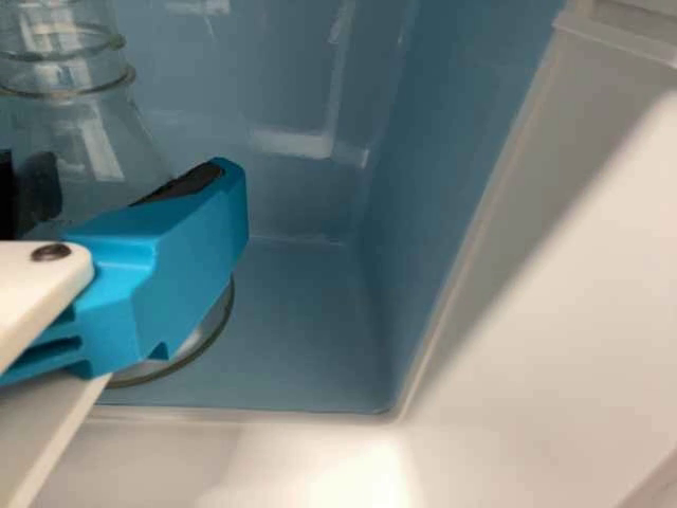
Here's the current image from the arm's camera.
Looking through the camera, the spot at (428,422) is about 18.3 cm away.
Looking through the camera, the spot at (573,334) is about 11.4 cm away.
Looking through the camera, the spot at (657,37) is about 9.8 cm away.
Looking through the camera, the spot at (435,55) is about 21.3 cm away.
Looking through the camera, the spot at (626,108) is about 10.3 cm away.
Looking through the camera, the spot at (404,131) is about 24.0 cm away.
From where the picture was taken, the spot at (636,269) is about 9.8 cm away.
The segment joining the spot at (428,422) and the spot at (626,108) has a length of 13.0 cm.
